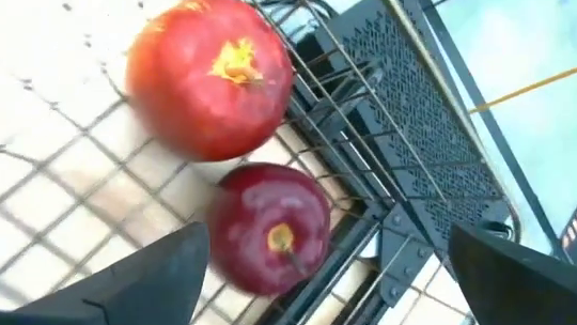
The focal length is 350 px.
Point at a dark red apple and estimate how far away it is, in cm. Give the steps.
Location: (269, 212)
Edges: (268, 164), (268, 294)
Size in the image = 294 - 164 = 130 px
Real size ≈ 6.2 cm
Depth = focal length · real size / size in the image = 350 · 6.2 / 130 = 16.7 cm
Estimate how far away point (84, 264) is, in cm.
19.4
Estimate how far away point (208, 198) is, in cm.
22.3
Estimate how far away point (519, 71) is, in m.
1.778
